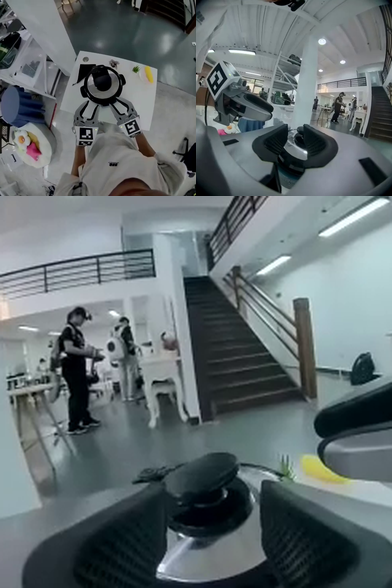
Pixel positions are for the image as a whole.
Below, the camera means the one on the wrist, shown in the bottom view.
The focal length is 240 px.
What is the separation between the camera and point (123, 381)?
168.95 inches

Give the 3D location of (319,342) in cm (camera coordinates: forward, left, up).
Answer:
(419.6, -236.2, 93.0)

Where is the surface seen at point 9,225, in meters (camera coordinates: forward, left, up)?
(4.791, 5.262, 4.383)

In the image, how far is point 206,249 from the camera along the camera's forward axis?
6331 mm

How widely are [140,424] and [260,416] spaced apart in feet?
4.830

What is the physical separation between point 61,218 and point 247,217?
206.54 inches

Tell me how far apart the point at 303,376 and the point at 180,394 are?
5.073ft

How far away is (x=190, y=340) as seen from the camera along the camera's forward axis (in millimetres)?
2528

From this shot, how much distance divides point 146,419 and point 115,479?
1.376 metres

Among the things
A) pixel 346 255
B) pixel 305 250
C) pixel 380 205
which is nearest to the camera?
pixel 380 205

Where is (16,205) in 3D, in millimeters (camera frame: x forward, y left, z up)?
(4650, 5085, 4971)

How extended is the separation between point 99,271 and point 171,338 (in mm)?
4477

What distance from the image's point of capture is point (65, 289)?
5580 mm

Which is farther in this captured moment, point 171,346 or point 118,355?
point 118,355

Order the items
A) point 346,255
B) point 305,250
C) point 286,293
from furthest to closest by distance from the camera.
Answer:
point 286,293
point 305,250
point 346,255

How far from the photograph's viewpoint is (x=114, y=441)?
8.458 ft

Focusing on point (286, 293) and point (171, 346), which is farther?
point (286, 293)

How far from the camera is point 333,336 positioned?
3774mm

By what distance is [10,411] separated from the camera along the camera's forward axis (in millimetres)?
717

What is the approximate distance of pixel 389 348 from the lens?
2701 mm

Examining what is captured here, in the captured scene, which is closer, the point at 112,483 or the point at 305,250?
the point at 112,483

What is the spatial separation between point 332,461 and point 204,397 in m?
2.531

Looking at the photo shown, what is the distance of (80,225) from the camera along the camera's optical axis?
17.859 ft
